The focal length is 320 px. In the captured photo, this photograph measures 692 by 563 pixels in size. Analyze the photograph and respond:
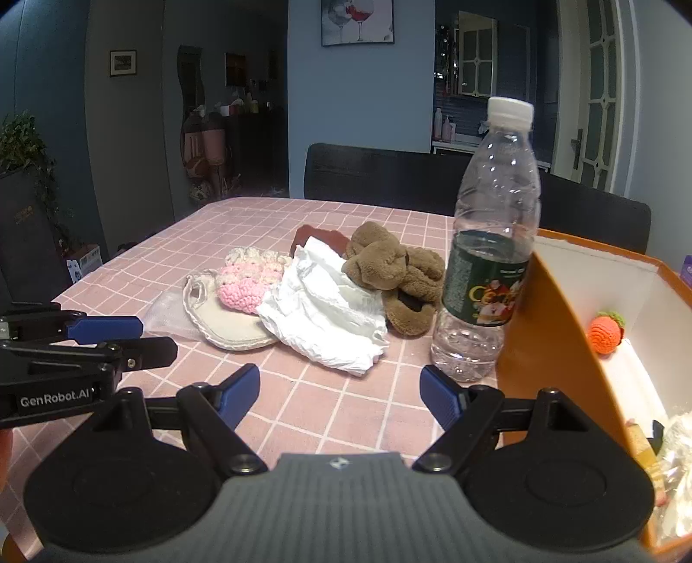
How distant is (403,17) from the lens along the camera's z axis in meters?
1.315

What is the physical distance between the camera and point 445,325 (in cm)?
24.5

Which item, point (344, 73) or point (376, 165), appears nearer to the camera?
point (376, 165)

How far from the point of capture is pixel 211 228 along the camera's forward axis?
57.7 centimetres

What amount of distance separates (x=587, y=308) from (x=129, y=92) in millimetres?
2687

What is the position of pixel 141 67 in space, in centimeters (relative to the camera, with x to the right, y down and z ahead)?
(-149.1, -167.4, 162.4)

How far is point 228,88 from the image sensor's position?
8.719 ft

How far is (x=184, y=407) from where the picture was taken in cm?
8.6

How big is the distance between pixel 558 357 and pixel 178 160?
2930 mm

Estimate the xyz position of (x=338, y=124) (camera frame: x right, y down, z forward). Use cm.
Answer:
(-2.3, -100.8, 176.8)

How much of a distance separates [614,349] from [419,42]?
6.046 ft

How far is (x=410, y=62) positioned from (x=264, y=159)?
197.8cm

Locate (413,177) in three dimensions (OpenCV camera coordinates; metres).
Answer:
(0.160, -0.260, 0.690)

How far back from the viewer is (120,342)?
0.140 metres

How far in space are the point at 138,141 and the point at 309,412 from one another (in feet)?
8.365

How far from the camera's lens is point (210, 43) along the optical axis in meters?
2.187

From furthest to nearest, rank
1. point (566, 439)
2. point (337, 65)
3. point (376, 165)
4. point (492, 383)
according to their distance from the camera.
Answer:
point (337, 65)
point (376, 165)
point (492, 383)
point (566, 439)

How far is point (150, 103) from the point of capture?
1863 millimetres

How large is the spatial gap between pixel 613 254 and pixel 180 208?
2911 mm

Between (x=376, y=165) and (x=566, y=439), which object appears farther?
(x=376, y=165)

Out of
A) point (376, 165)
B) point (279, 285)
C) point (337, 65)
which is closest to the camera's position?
point (279, 285)

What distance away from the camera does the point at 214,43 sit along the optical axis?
2.225 meters

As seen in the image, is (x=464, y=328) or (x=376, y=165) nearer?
(x=464, y=328)
